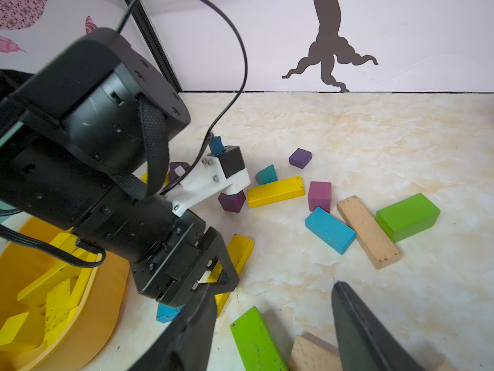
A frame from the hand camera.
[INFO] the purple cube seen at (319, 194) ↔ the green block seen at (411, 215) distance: 10.9 cm
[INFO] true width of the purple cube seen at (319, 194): 3.0 cm
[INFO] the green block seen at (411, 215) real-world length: 6.6 cm
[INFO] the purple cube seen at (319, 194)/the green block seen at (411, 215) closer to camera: The green block
